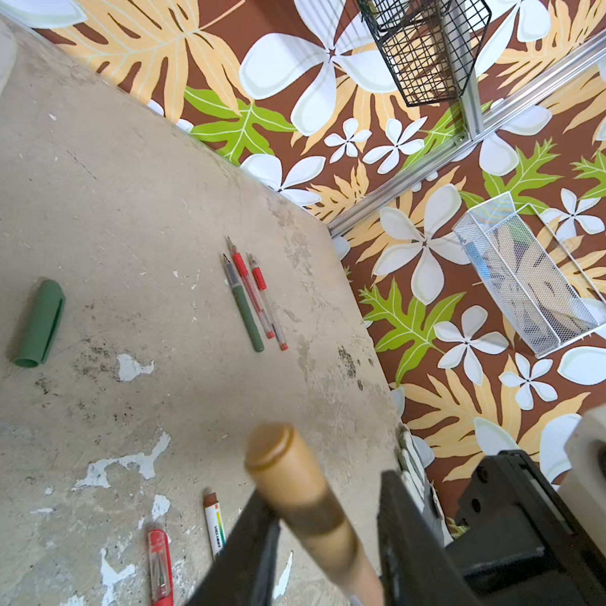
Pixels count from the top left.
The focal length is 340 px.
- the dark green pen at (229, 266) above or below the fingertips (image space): Above.
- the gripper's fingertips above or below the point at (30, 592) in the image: Above.
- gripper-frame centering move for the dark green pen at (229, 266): Left: 12.4cm, down: 6.8cm.
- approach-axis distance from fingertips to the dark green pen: 33.1cm.
